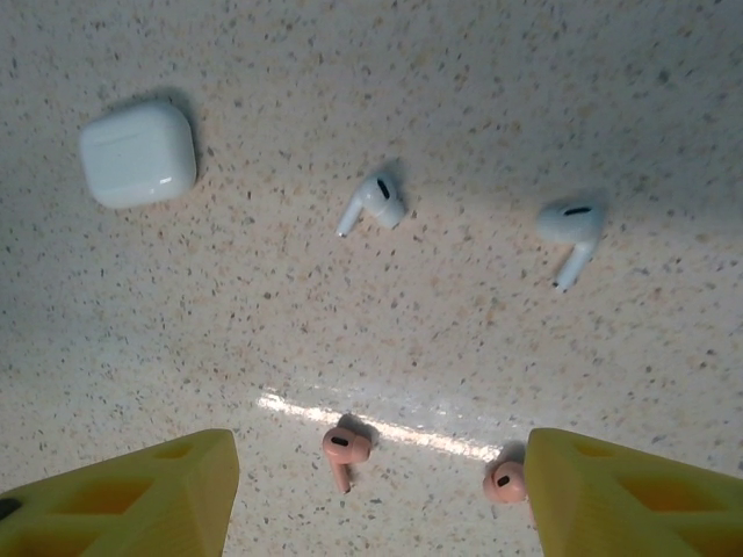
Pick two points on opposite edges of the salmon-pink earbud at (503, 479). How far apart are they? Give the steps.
Actual size: about 1.4 cm
Endpoints: (501, 465), (506, 501)
Size in pixels = sqrt((506 - 501)^2 + (501 - 465)^2) = 36 px
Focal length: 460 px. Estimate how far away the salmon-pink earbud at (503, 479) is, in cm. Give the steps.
Distance = focal length * actual size / size in pixels = 460 * 1.4 / 36 = 17.9 cm
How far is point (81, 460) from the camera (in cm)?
27.4
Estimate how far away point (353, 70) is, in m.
0.191
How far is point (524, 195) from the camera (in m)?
0.176
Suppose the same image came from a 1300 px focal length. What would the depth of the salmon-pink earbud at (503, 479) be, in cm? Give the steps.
Distance = focal length * actual size / size in pixels = 1300 * 1.4 / 36 = 50.6 cm
